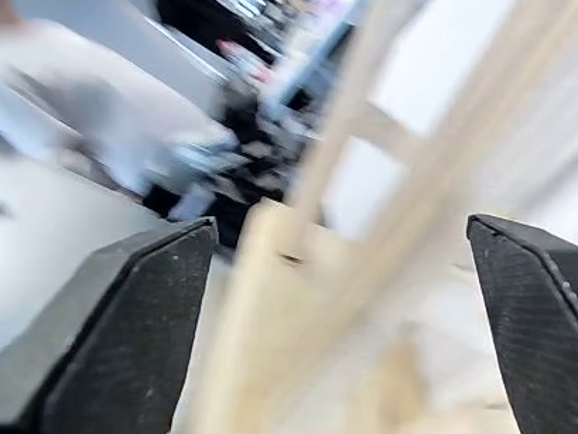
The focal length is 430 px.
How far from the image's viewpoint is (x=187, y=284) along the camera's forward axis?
3.63 inches

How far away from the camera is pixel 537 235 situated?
0.240ft

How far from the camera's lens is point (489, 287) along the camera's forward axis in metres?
0.09

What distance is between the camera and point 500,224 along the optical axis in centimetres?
8.5

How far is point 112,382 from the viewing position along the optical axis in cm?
6.8

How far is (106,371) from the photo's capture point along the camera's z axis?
0.07m

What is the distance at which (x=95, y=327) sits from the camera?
0.205ft

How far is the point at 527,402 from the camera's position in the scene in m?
0.07

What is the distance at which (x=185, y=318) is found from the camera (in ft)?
0.30
